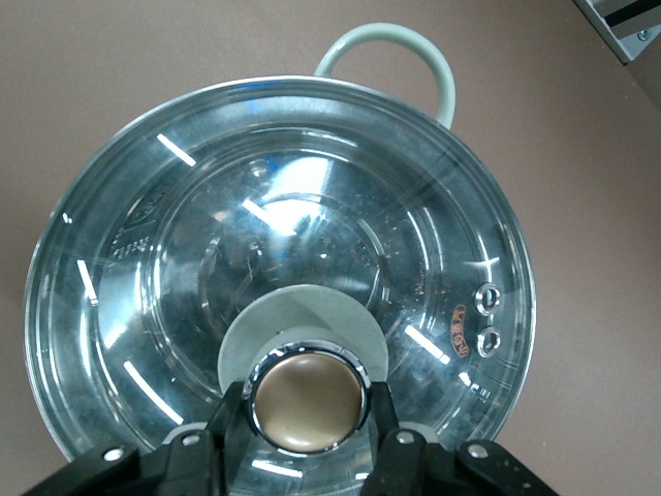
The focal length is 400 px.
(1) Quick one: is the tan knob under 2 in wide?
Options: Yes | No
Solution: Yes
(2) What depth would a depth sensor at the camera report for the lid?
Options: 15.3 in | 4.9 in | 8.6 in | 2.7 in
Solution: 8.6 in
